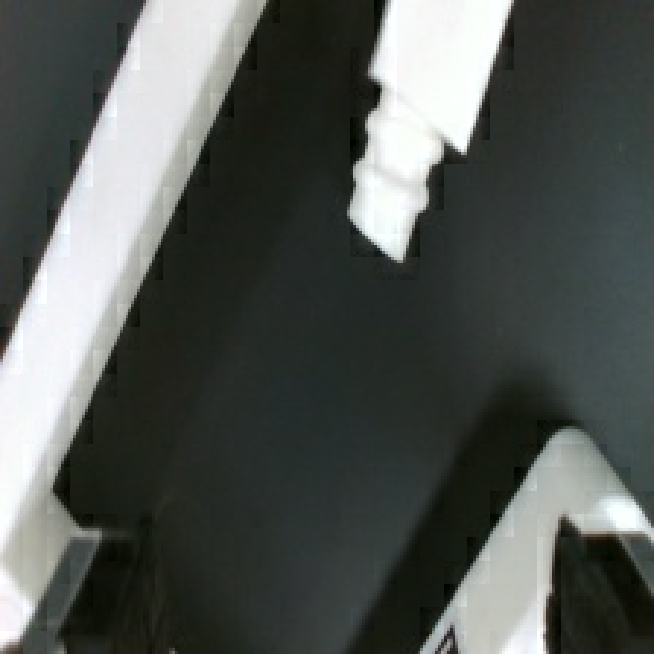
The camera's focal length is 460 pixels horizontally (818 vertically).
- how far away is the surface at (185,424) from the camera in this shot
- The estimated depth of the surface at (185,424) from the camera is 182 mm.
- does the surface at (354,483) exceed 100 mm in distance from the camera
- yes
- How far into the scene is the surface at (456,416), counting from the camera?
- The distance from the camera to the surface at (456,416) is 178 mm.
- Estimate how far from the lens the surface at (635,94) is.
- The image puts the surface at (635,94) at a depth of 159 mm.
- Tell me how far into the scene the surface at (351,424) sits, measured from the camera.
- The camera's distance to the surface at (351,424) comes out to 180 mm.
